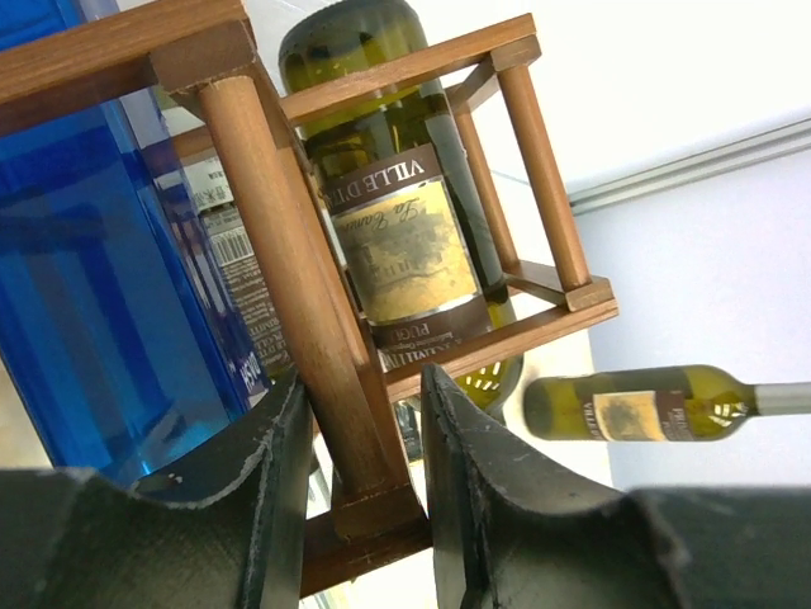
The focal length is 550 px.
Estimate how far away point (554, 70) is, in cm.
53.7
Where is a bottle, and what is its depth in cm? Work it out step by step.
Location: (677, 402)
Endpoints: (691, 366), (691, 440)
Size in pixels = 440 - 366 = 74 px
Actual size ≈ 7.1 cm
Distance = focal length × actual size / size in pixels = 550 × 7.1 / 74 = 52.8 cm
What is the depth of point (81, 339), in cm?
15.9
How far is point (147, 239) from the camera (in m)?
0.16
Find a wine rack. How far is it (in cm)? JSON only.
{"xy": [174, 43], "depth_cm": 10.7}
